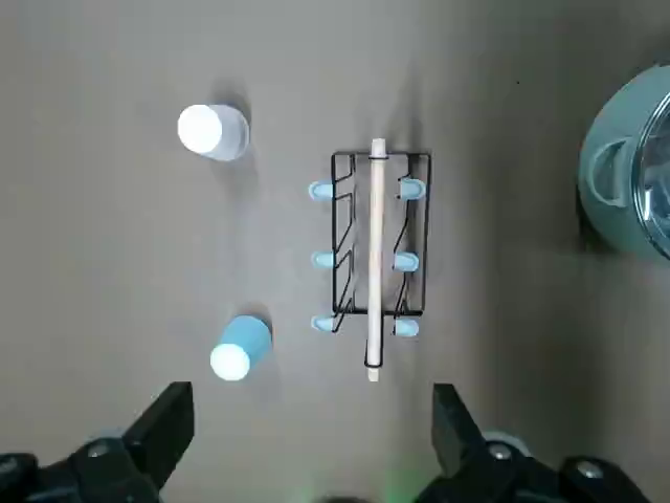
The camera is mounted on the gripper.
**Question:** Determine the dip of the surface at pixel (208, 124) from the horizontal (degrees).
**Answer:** 4°

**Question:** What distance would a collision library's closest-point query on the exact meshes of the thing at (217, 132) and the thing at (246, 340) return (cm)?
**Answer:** 22.6 centimetres

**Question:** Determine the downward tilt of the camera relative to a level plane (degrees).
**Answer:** 77°

